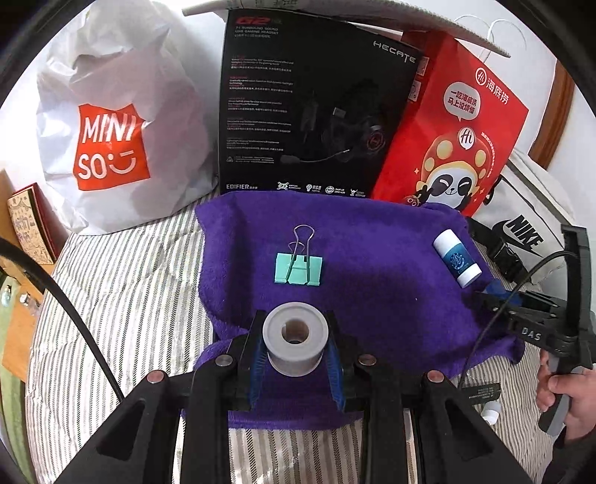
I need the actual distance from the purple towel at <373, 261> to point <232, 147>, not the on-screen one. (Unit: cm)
Around 20.3 centimeters.

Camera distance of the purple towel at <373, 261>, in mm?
Around 243 millimeters.

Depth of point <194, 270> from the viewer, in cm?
Around 20.9 centimeters.

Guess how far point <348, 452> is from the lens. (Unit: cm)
Around 12.4 centimeters.

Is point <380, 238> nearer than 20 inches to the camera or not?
Yep.

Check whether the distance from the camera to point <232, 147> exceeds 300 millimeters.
Nope.

